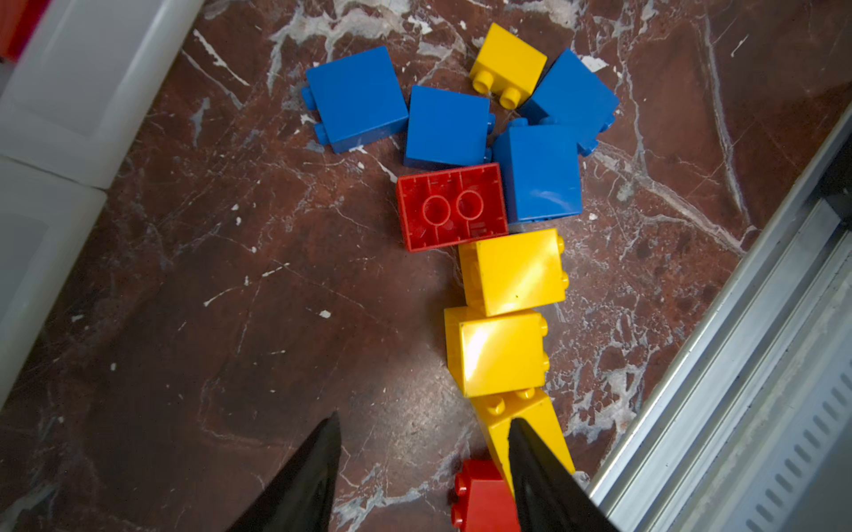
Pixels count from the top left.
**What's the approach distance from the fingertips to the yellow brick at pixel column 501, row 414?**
Approximately 3.3cm.

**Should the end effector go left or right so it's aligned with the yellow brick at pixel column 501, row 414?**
The yellow brick at pixel column 501, row 414? right.

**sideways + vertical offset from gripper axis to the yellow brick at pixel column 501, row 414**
Move the gripper 3.7cm right and 3.3cm down.

